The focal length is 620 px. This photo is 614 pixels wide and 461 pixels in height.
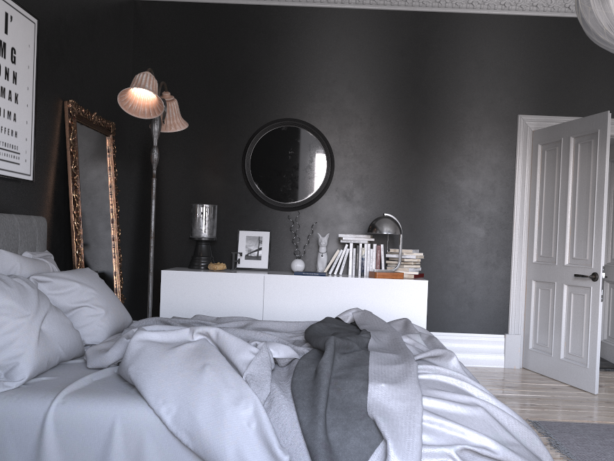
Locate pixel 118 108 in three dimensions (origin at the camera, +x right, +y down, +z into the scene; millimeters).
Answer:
(-1772, -1147, 5896)

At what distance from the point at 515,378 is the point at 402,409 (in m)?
3.78

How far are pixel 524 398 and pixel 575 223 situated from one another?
165 cm

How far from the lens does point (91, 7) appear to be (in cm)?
517

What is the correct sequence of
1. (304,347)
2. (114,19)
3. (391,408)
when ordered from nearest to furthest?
1. (391,408)
2. (304,347)
3. (114,19)

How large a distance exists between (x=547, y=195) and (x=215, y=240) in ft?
10.6

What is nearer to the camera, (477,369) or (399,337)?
(399,337)

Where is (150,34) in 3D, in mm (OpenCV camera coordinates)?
(-1560, -1951, 6241)

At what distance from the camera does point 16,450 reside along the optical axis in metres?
2.34

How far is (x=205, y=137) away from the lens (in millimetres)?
6213

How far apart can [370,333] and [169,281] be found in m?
2.84

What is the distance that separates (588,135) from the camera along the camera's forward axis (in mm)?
5327

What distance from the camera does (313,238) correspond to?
20.2 ft

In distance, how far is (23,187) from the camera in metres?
4.09

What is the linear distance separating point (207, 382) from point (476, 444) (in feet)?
3.40

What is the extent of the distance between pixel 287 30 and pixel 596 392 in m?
4.40

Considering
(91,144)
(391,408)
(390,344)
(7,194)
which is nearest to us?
(391,408)

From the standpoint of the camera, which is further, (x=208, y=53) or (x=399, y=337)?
(x=208, y=53)

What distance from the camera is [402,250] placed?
18.8 ft

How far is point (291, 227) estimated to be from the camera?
5795 millimetres

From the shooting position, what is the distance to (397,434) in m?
2.15

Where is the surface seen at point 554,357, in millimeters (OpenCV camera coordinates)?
(2292, 1171, 5596)

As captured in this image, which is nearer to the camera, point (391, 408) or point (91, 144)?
point (391, 408)
